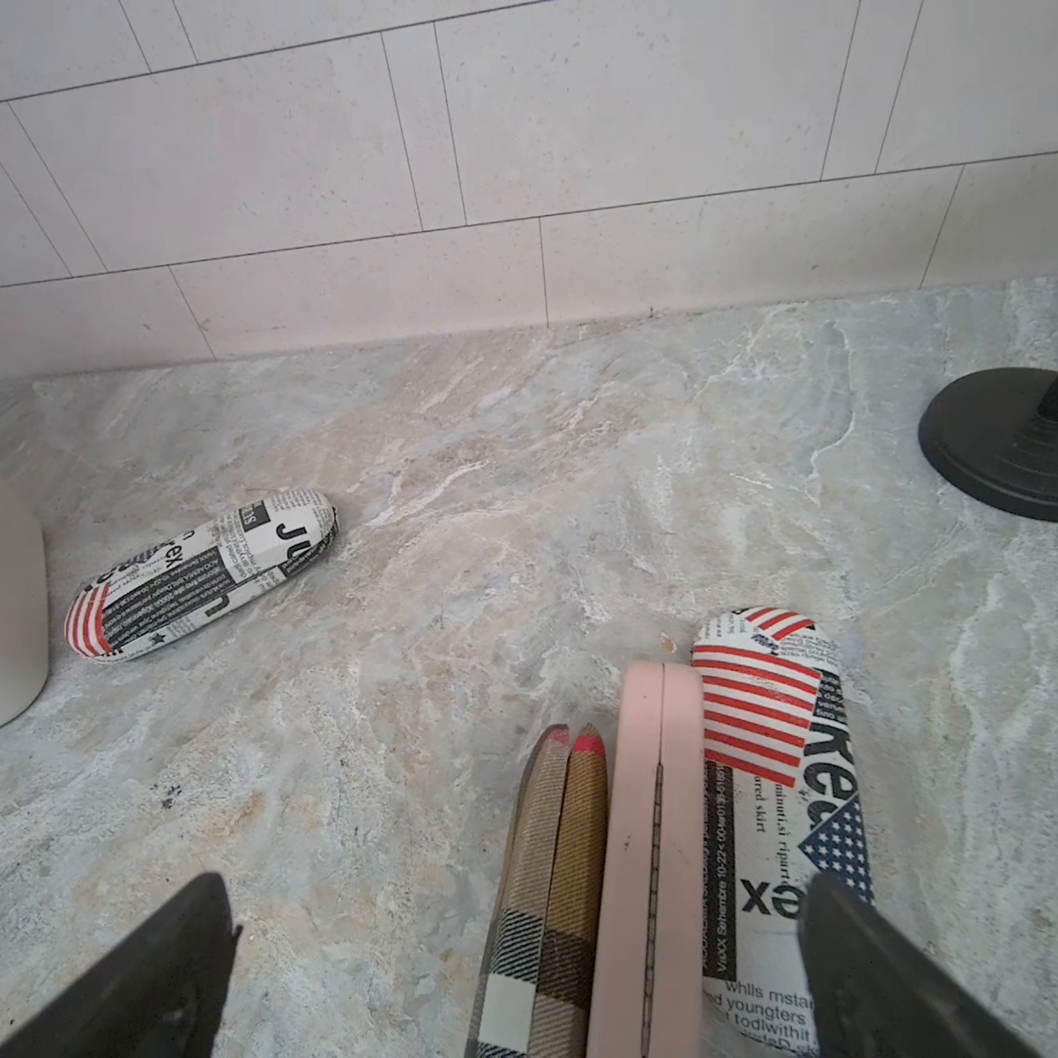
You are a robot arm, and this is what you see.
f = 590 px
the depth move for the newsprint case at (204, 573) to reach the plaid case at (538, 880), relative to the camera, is closer
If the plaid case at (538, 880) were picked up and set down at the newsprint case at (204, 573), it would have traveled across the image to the left.
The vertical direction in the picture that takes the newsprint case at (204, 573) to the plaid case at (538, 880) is down.
